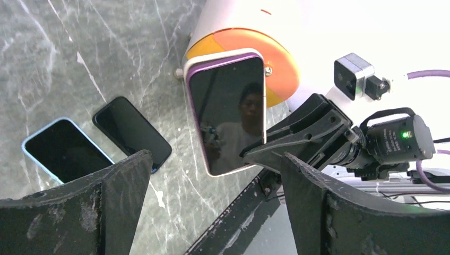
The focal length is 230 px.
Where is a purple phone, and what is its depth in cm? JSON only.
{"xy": [225, 87], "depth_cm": 20.4}
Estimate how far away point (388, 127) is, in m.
0.285
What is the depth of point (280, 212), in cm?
69.8
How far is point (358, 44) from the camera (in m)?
0.699
